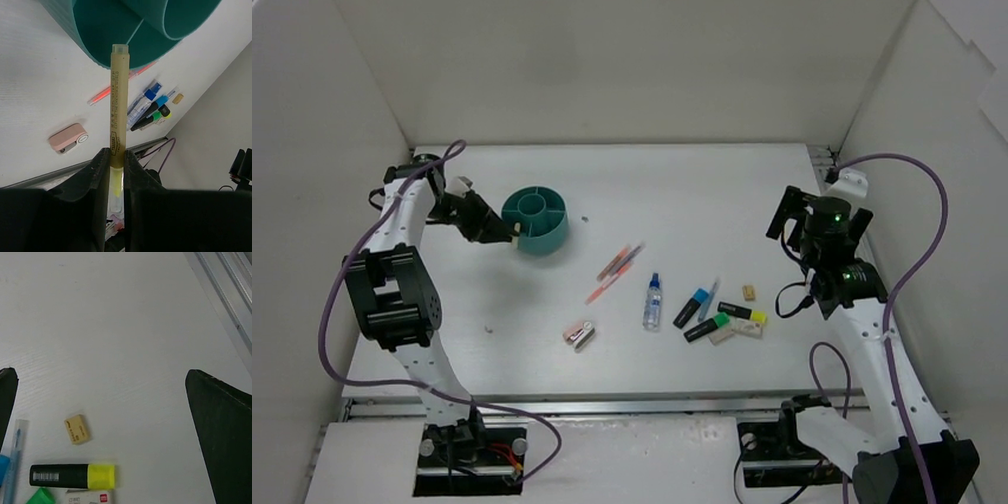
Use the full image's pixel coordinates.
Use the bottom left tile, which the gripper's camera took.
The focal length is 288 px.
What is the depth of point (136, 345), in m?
0.396
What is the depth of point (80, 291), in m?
0.426
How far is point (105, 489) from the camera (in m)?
0.336
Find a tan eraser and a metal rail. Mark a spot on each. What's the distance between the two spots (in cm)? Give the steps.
Tan eraser: pixel (76, 429), depth: about 35.9 cm
Metal rail: pixel (233, 300), depth: about 42.1 cm
Difference across the image: about 28.2 cm
Depth difference = 42.1 - 35.9 = 6.2 cm
Total distance = sqrt(difference across the image^2 + depth difference^2) = sqrt(28.2^2 + 6.2^2) = 28.9 cm
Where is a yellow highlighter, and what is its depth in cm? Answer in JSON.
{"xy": [73, 475], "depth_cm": 34.0}
